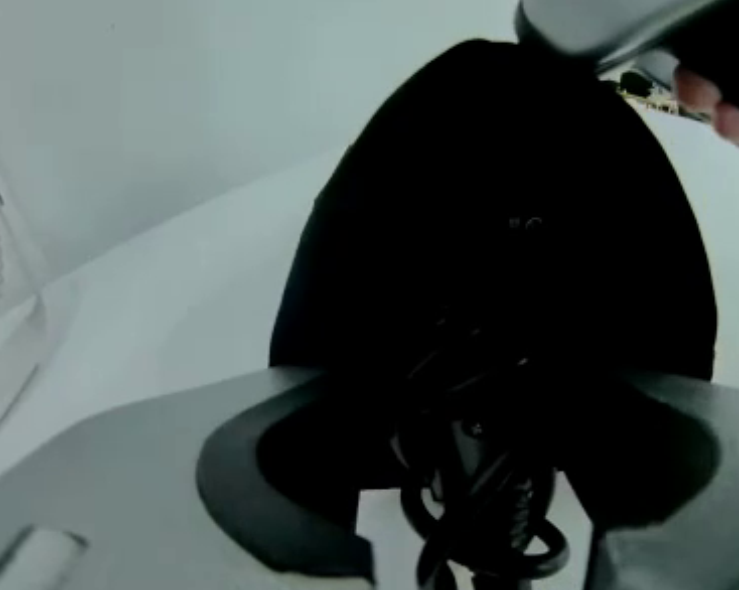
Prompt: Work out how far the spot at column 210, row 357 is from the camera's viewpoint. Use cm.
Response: Its depth is about 19.0 cm.

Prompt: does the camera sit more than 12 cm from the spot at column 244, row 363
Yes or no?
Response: yes

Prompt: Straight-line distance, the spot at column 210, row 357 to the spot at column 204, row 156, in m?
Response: roughly 0.290 m

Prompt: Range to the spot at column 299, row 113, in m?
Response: About 0.401 m.

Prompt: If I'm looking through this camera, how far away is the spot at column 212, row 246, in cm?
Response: Roughly 26.9 cm.

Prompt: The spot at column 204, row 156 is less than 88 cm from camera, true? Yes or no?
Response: yes

